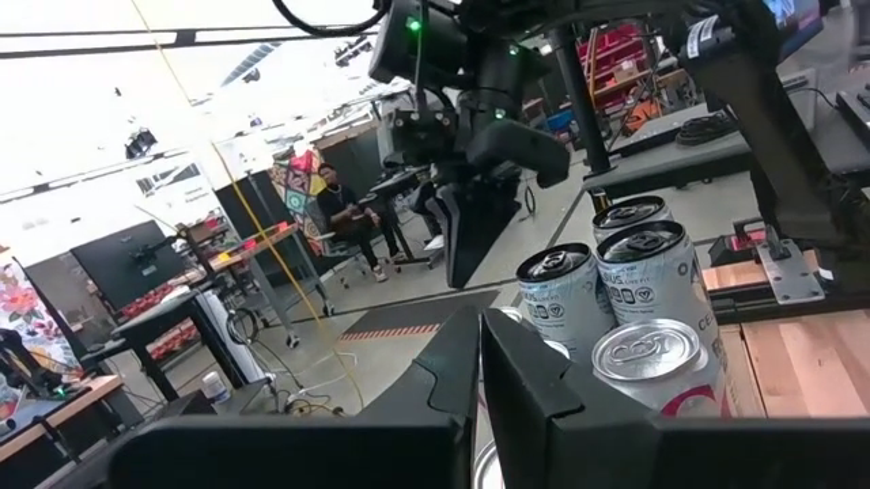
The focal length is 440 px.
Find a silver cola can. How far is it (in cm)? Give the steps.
Pixel: (563, 290)
Endpoints: (549, 250), (587, 360)
Apparent span = sqrt((587 - 549)^2 + (360 - 250)^2) = 116 px
Real span ≈ 8.0 cm
Depth = focal length * real span / apparent span = 440 * 8.0 / 116 = 30.3 cm
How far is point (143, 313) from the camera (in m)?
2.763
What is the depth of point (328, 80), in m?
5.004
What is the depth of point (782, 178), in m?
0.524
